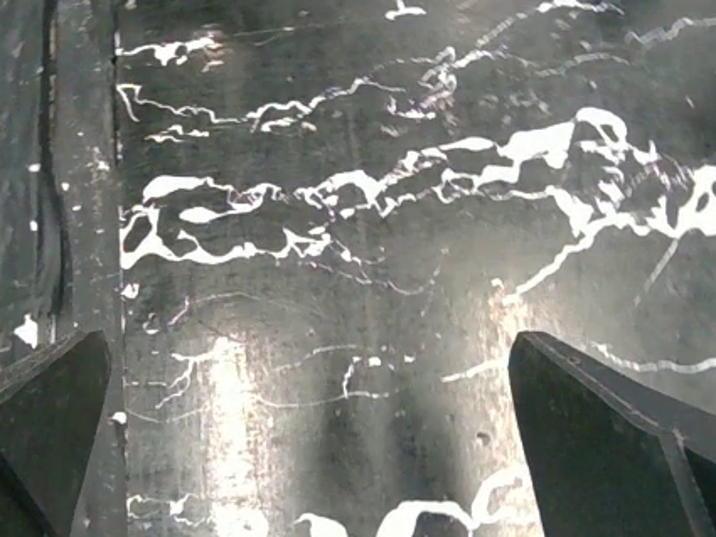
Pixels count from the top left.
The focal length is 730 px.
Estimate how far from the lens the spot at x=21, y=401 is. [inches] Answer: 4.1in
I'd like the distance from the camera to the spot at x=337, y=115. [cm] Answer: 31.4cm
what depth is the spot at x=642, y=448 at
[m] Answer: 0.091m
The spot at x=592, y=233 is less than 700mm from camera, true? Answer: yes
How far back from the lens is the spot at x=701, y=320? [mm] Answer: 290mm
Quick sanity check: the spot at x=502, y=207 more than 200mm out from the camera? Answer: yes
